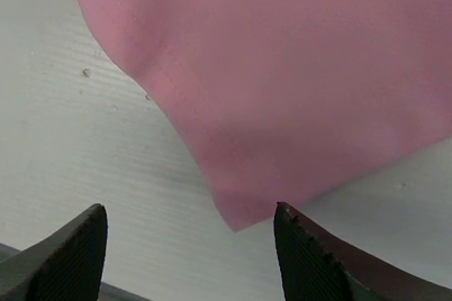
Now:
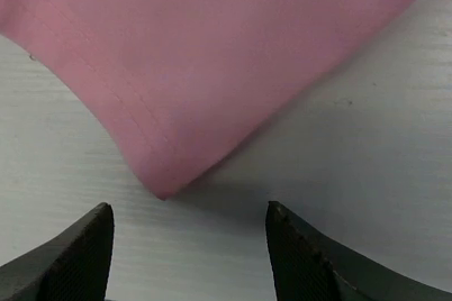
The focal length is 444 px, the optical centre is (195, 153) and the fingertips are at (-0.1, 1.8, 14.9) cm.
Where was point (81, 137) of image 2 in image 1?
[173, 166]
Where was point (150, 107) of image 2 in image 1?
[240, 154]
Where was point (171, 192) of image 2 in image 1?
[246, 226]
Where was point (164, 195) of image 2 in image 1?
[238, 228]
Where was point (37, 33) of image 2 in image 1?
[160, 82]
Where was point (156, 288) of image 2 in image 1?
out of view
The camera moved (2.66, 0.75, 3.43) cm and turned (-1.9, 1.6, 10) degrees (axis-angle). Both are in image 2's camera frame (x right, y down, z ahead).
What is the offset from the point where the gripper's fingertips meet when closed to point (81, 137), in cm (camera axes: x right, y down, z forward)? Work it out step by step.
In image 1: (173, 166)
Lens distortion: small
Without the rotation = (173, 166) rotated by (1.9, -1.6, -10) degrees = (162, 156)
Disparity in x = 162 - 81 = 81 px
Pixels from centre = 162 - 195 = -33 px
Depth = (focal length · move right - pixels from centre · move ahead) / disparity = (444 · 2.66 - (-33) · 3.43) / 81 = (1181.04 - (-113.19)) / 81 = 1294.23 / 81 = 16.0 cm
Right of the camera = (x - centre x) · depth / focal length = (81 - 195) · 16.0 / 444 = -4.1 cm
Down from the camera = (y - centre y) · depth / focal length = (137 - 153) · 16.0 / 444 = -0.6 cm
From the fingertips = (right, down, depth) - fingertips = (-4.1, -0.6, 16.0) - (-0.1, 1.8, 14.9) = (-4.0, -2.4, 1.1) cm
Between the fingers? no
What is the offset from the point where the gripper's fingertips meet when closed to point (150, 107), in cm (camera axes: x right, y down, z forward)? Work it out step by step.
In image 1: (240, 154)
Lens distortion: small
Without the rotation = (240, 154) rotated by (1.9, -1.6, -10) degrees = (226, 133)
Disparity in x = 226 - 150 = 76 px
Pixels from centre = 226 - 195 = 31 px
Depth = (focal length · move right - pixels from centre · move ahead) / disparity = (444 · 2.66 - 31 · 3.43) / 76 = (1181.04 - 106.33) / 76 = 1074.71 / 76 = 14.1 cm
Right of the camera = (x - centre x) · depth / focal length = (150 - 195) · 14.1 / 444 = -1.4 cm
Down from the camera = (y - centre y) · depth / focal length = (107 - 153) · 14.1 / 444 = -1.5 cm
From the fingertips = (right, down, depth) - fingertips = (-1.4, -1.5, 14.1) - (-0.1, 1.8, 14.9) = (-1.3, -3.3, -0.8) cm
Between the fingers? no
